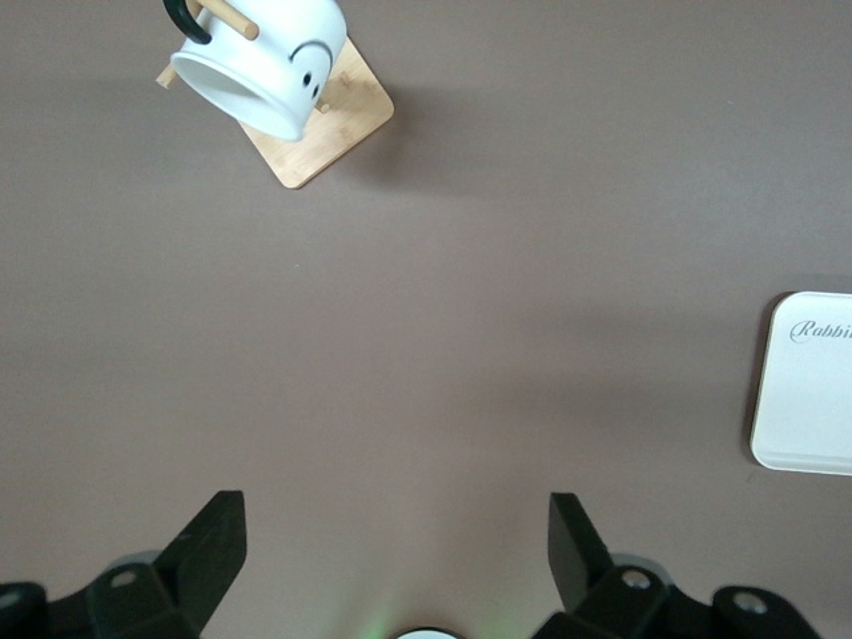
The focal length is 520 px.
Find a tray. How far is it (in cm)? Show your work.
Position in the image: (806, 386)
Edges: (798, 292), (798, 471)
Size in pixels = 471 - 292 = 179 px
True size ≈ 22.4 cm
Depth = focal length · true size / size in pixels = 520 · 22.4 / 179 = 65.1 cm
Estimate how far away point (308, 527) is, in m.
0.691
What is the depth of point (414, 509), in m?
0.678
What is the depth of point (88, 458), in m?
0.694
